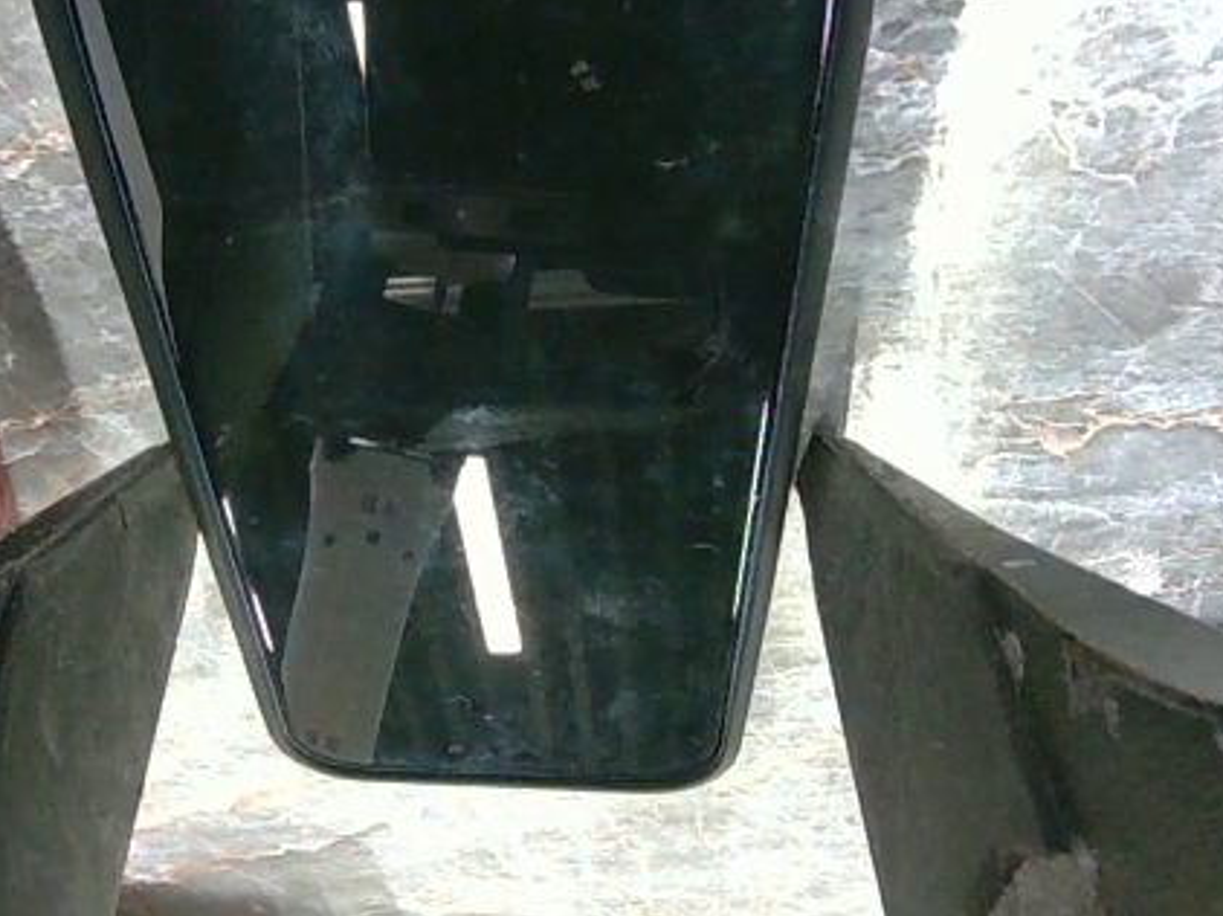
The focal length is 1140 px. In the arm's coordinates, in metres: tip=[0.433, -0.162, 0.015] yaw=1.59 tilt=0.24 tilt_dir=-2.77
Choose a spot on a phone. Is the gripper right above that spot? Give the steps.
Phone: pixel (470, 201)
Where the gripper would land: (502, 461)
Offset right in the picture ≈ -0.001 m
Offset up in the picture ≈ 0.047 m
Picture right, in the arm's axes = (cos(yaw), sin(yaw)) = (cos(1.59), sin(1.59)) = (-0.019, 1.000)
Picture up, in the arm's axes = (-sin(yaw), cos(yaw)) = (-1.000, -0.019)
Move = offset right × picture right + offset up × picture up = -0.001 × (-0.019, 1.000) + 0.047 × (-1.000, -0.019) = (-0.047, -0.002) m
Target = tip + move = (0.433, -0.162) + (-0.047, -0.002) = (0.386, -0.164) m
Distance to move = √((-0.047)² + (-0.002)²) = 0.047 m
Lined up (within 0.02 m)? 0.047 ≥ 0.02, so no
